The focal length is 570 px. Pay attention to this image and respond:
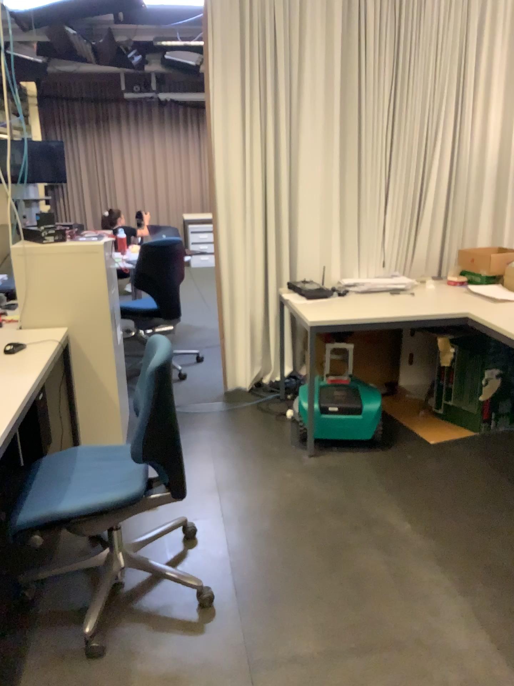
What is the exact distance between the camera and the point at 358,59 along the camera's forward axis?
11.1 ft

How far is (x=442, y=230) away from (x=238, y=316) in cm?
144

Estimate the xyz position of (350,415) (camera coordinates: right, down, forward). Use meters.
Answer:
(0.48, 0.39, 2.99)

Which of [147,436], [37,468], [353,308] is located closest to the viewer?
[147,436]

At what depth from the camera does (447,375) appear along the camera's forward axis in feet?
10.9

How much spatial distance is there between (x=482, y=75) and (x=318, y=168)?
1145mm

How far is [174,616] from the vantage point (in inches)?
76.1

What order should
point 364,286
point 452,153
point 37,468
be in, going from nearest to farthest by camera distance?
point 37,468 < point 364,286 < point 452,153

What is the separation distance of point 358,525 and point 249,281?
1826mm

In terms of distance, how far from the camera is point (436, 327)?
3061 millimetres

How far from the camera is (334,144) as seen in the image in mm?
3510

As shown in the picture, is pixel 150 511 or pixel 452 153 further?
pixel 452 153

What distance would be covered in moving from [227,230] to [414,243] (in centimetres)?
124

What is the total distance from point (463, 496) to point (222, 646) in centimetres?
133

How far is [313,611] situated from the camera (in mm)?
1950

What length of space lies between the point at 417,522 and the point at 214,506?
0.88 metres

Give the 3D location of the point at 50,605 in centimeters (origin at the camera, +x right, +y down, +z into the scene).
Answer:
(-72, 92, 200)

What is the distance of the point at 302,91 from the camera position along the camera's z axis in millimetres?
3385

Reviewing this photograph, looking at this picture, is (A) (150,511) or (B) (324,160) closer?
(A) (150,511)

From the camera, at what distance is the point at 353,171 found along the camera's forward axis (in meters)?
3.58

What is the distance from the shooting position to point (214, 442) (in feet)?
10.4

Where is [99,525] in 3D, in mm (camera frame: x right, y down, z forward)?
(-553, 640, 1990)
